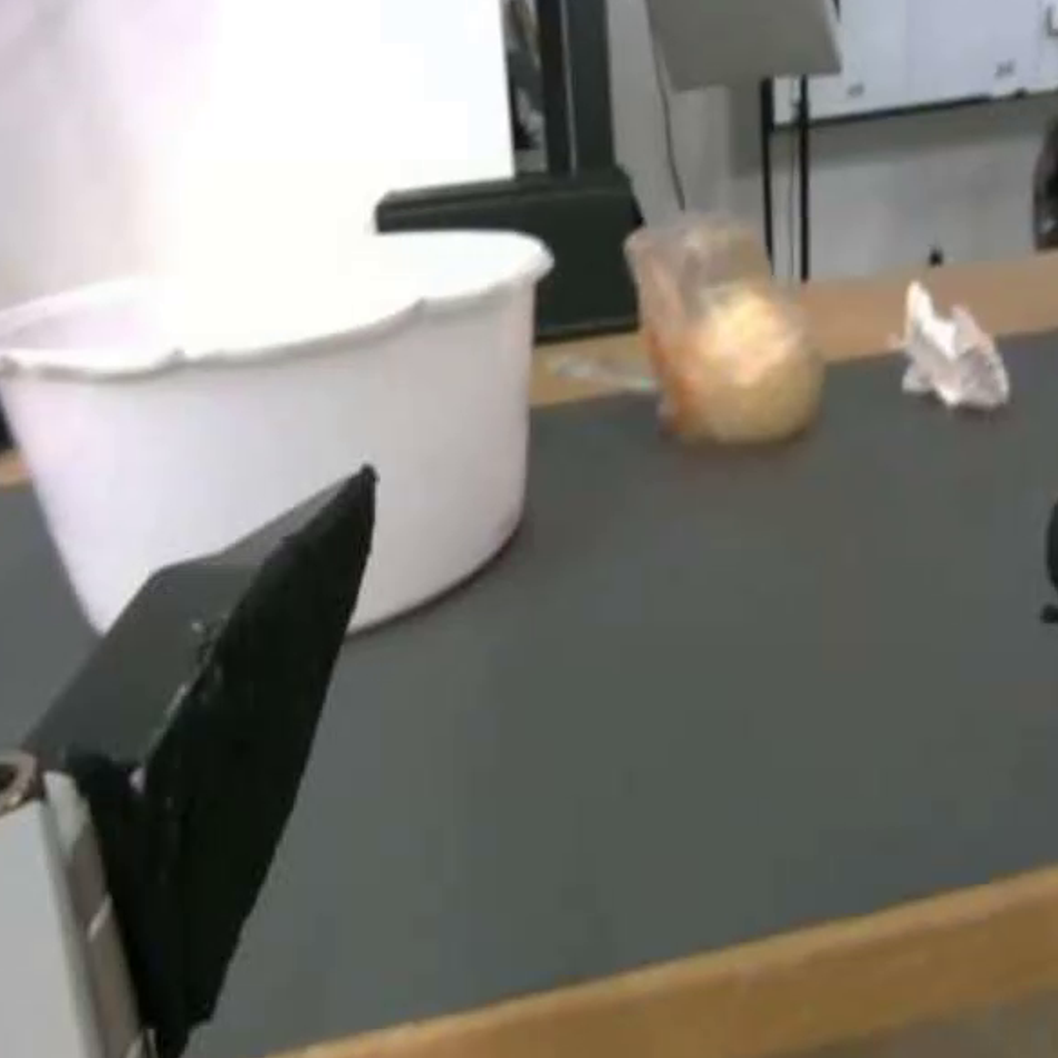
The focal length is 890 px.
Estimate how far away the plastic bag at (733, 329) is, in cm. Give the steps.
Real size ≈ 8.2 cm
Edge pixels: (648, 348), (802, 314)
Size in the image = sqrt((802 - 648)^2 + (348 - 314)^2) = 158 px
Depth = focal length * real size / size in the image = 890 * 8.2 / 158 = 46.2 cm
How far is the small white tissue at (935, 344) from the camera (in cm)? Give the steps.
Real size ≈ 5.0 cm
Edge pixels: (902, 343), (995, 348)
Size in the image = sqrt((995 - 902)^2 + (348 - 343)^2) = 93 px
Depth = focal length * real size / size in the image = 890 * 5.0 / 93 = 47.8 cm
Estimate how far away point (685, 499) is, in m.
0.415
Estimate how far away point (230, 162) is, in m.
0.781
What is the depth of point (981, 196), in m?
3.453
